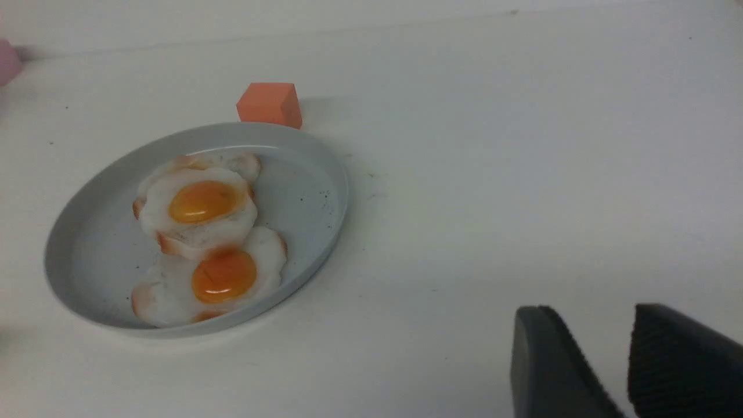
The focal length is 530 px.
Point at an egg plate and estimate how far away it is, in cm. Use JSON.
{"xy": [302, 191], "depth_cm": 35.6}
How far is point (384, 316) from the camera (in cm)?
28.0
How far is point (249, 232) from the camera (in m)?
0.318
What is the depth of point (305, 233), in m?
0.325
